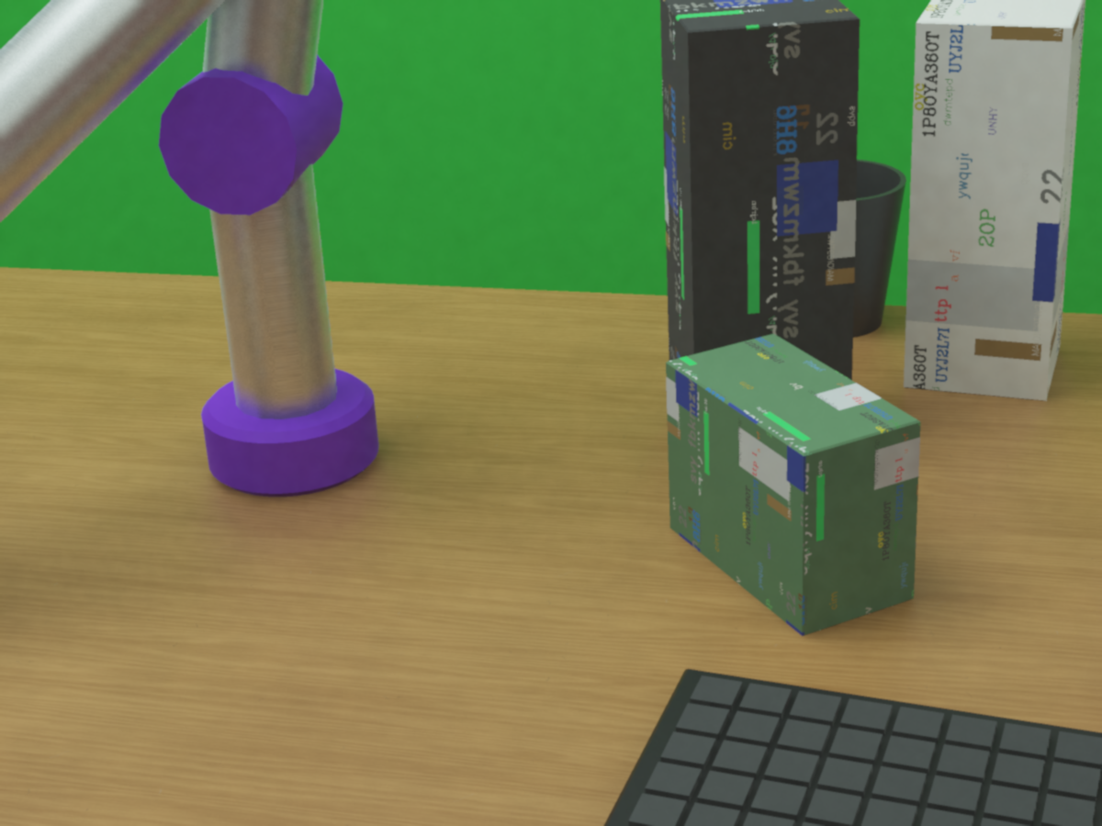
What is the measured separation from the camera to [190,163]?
835mm

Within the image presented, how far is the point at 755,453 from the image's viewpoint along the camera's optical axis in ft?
2.503

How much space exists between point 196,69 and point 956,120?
28.72 inches

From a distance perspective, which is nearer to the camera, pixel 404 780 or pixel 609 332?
pixel 404 780

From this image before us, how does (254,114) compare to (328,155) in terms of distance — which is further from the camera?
(328,155)

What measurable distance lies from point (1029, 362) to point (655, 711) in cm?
33.3

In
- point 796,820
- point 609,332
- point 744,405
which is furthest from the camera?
point 609,332

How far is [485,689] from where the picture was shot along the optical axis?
742 millimetres

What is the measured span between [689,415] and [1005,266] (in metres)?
0.219

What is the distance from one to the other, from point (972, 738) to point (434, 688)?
0.212 metres

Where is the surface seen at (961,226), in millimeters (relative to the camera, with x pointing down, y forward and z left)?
(-93, 927, -204)

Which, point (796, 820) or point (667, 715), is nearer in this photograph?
point (796, 820)

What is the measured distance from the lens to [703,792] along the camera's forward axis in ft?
2.124

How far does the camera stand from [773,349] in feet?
2.693

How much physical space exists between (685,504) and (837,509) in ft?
0.330

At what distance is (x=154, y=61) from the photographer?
0.784 meters

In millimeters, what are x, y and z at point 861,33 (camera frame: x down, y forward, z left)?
(-268, 1315, -219)

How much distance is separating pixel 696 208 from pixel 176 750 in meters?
0.332

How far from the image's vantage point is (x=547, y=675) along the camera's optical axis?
749mm

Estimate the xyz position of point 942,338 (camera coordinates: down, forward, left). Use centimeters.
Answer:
(-3.8, 95.6, -20.1)

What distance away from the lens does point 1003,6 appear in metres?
0.908

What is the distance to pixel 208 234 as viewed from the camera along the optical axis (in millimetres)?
1508

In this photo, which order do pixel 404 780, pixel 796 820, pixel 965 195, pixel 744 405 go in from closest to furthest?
pixel 796 820
pixel 404 780
pixel 744 405
pixel 965 195
